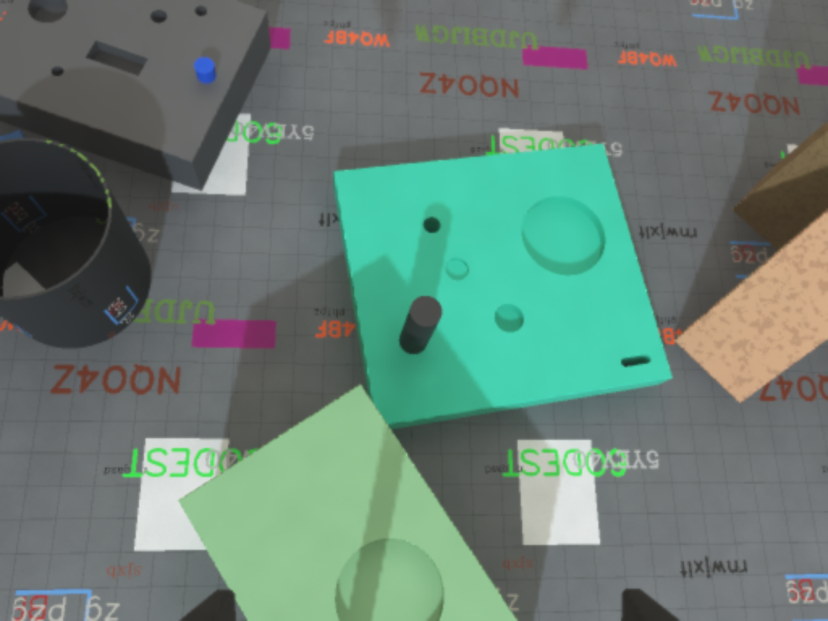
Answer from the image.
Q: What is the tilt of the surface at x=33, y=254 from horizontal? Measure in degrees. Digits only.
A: 0
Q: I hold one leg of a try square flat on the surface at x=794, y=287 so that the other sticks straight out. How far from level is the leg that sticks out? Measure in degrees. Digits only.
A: 39
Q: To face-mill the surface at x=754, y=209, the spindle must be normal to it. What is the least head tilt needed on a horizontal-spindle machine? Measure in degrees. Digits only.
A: 0
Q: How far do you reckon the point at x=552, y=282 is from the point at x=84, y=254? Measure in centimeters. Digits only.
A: 25.0
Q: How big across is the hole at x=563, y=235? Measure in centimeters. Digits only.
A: 4.8
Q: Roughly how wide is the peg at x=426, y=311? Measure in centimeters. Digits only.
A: 1.5
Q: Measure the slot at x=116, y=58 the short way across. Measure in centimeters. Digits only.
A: 1.2
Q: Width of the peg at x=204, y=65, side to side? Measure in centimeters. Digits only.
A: 1.0
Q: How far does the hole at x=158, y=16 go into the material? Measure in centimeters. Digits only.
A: 0.9
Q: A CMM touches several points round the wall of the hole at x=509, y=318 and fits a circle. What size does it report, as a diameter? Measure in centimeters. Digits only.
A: 1.6
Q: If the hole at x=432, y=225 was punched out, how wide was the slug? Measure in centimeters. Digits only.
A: 1.0
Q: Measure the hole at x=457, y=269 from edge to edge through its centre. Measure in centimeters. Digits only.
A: 1.3
